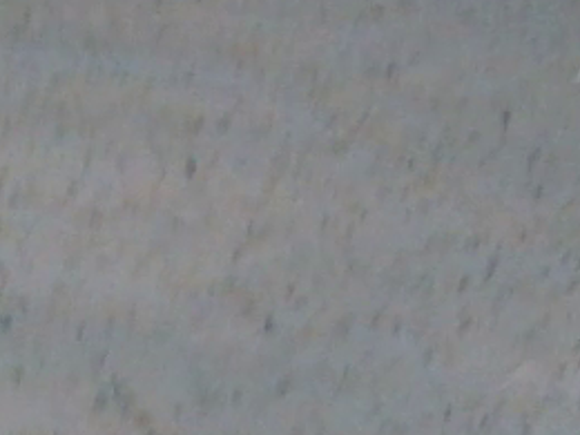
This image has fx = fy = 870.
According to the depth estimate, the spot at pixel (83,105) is 250 millimetres from the camera.
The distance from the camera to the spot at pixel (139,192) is 226 millimetres.
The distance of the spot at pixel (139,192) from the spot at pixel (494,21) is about 144 millimetres.
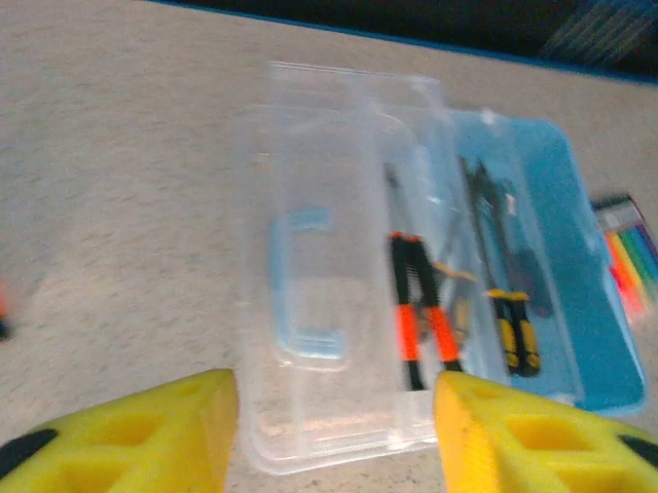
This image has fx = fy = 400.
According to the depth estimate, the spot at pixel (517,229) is 398 millimetres from the camera.
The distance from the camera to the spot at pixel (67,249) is 306 millimetres.
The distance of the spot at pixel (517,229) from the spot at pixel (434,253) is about 150 millimetres.
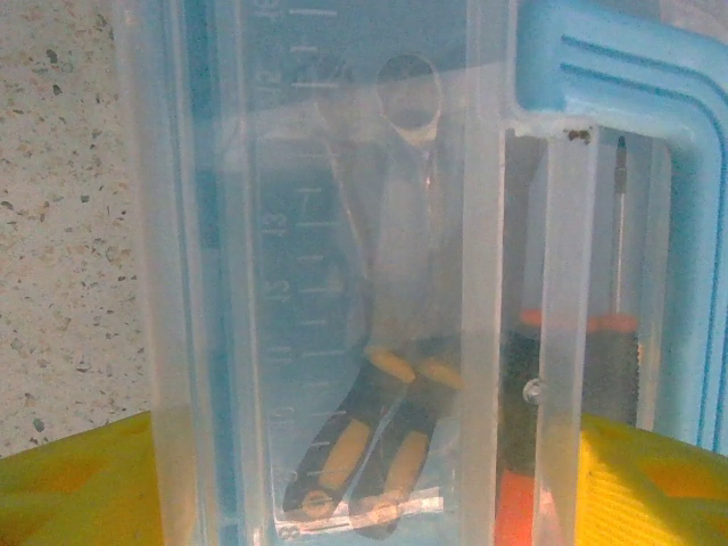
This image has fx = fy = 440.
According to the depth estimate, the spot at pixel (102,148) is 168 millimetres from the camera.
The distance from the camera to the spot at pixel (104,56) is 164 millimetres.
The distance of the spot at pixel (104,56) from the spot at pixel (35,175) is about 51 millimetres.
